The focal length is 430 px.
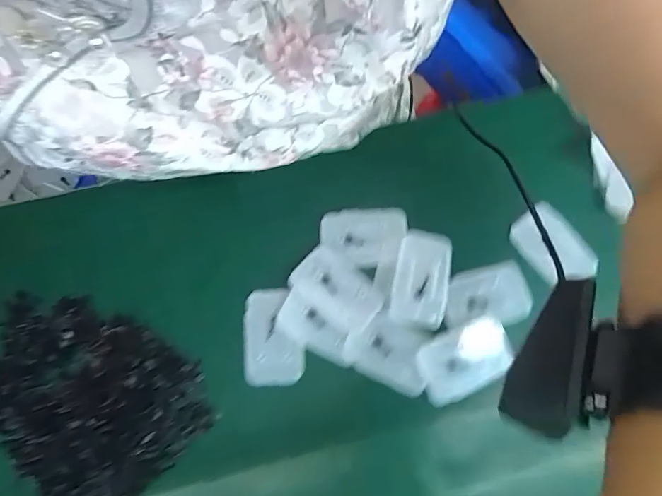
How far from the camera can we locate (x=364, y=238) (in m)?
0.348

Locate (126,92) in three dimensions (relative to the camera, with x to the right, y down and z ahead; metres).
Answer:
(-0.103, -0.078, 0.214)

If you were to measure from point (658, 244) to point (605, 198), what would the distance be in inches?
8.14

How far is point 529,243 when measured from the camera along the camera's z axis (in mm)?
351

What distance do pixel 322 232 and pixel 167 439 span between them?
194mm

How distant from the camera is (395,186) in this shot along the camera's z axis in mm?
457

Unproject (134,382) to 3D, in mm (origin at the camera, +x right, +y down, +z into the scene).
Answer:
(-144, 99, 312)

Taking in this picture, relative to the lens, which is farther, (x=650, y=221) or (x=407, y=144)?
(x=407, y=144)

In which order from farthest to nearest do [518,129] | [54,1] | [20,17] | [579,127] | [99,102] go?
[518,129] > [579,127] > [99,102] > [20,17] > [54,1]

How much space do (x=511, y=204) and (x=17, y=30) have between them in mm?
373

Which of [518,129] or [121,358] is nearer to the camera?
[121,358]

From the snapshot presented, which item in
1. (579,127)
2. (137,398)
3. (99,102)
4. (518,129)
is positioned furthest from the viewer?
(518,129)

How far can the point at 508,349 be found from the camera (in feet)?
1.084

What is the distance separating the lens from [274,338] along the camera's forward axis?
0.328 m

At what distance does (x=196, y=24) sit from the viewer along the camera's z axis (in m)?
0.183

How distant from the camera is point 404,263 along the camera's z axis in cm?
33.5

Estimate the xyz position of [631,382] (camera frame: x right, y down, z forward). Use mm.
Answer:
(115, 52, 163)

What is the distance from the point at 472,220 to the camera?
16.61 inches

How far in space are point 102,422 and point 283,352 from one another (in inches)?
5.42

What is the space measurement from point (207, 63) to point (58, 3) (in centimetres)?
6.3

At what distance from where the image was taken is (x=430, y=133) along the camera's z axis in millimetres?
436

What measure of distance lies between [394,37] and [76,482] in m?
0.349
